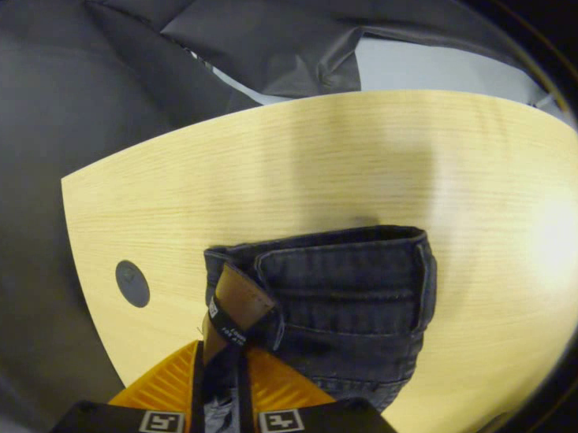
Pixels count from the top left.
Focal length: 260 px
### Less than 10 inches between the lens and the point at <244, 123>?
yes

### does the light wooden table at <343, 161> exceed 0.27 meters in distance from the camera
no

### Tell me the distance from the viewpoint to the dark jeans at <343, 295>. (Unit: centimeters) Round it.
Somewhere near 12 centimeters.

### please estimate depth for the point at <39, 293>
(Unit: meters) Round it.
It's roughly 0.19 meters from the lens.

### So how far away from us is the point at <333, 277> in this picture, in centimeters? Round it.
About 13 centimeters from the camera.

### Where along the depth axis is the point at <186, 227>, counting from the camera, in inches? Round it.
I'd estimate 7 inches.

